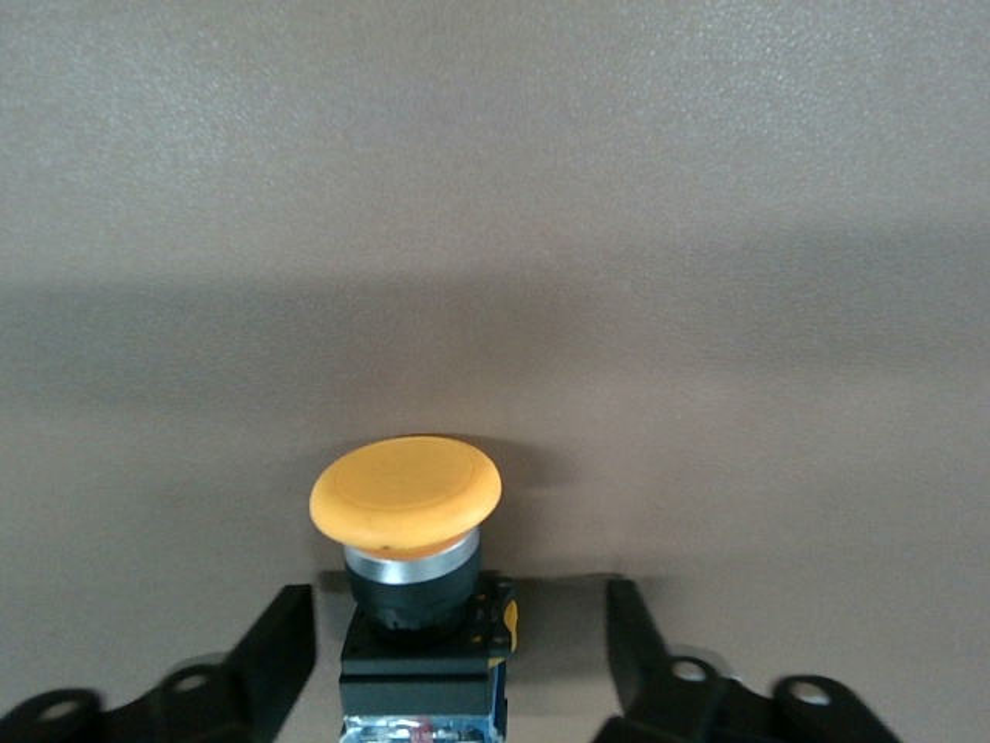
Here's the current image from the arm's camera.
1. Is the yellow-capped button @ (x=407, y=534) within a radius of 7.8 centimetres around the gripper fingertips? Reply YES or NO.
YES
